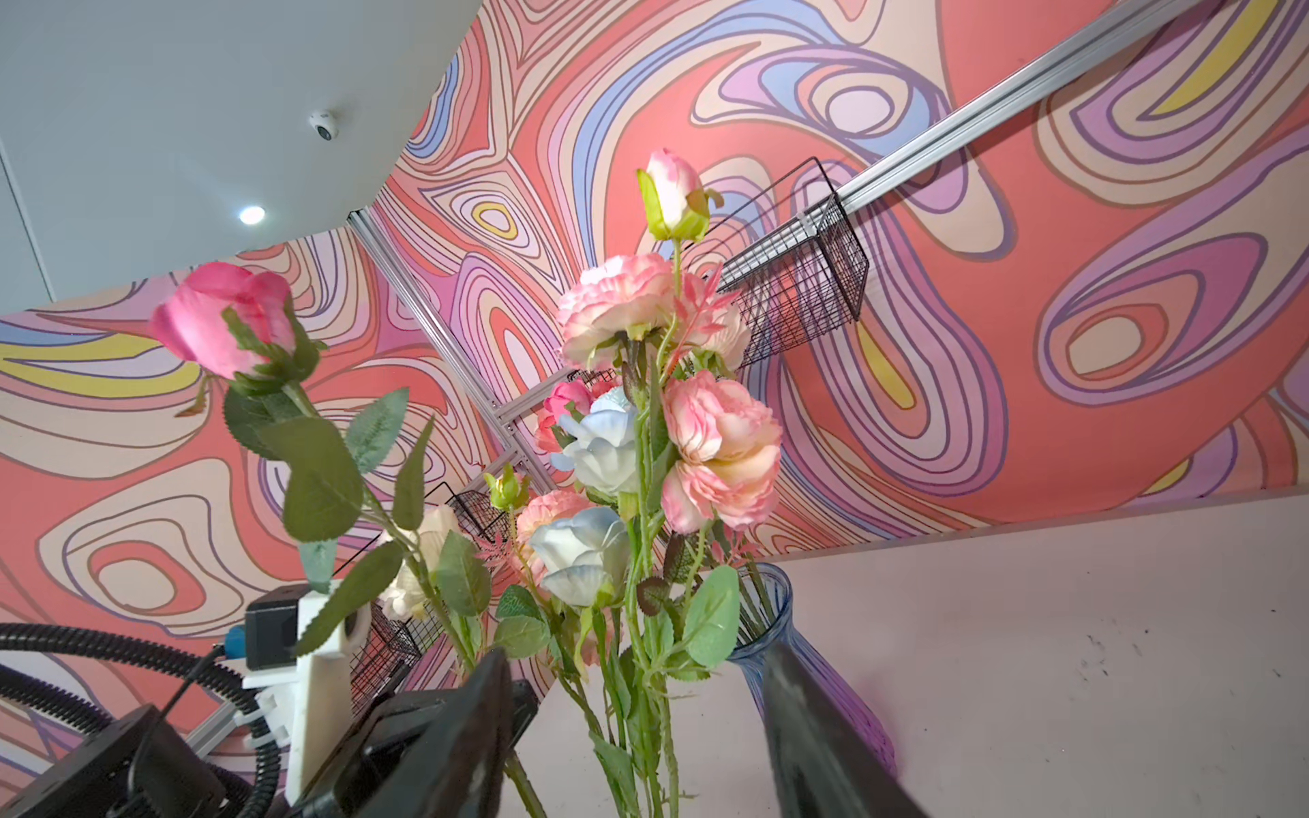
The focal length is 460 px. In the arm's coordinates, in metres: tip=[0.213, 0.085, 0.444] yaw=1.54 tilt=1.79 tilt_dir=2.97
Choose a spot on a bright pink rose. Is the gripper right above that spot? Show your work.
Bright pink rose: at (227, 318)
Going straight down, the gripper lands: below the picture
Offset right in the picture ~ -0.114 m
Offset up in the picture ~ 0.125 m
Picture right, in the arm's axes = (cos(yaw), sin(yaw)) = (cos(1.54), sin(1.54)) = (0.031, 1.000)
Picture up, in the arm's axes = (-sin(yaw), cos(yaw)) = (-1.000, 0.031)
Move = offset right * picture right + offset up * picture up = -0.114 * (0.031, 1.000) + 0.125 * (-1.000, 0.031) = (-0.129, -0.110) m
New position = tip + move = (0.213, 0.085) + (-0.129, -0.110) = (0.084, -0.025) m
Length of the move = sqrt((-0.129)**2 + (-0.110)**2) = 0.170 m
Lined up (within 0.02 m)? 0.170 >= 0.02, so no
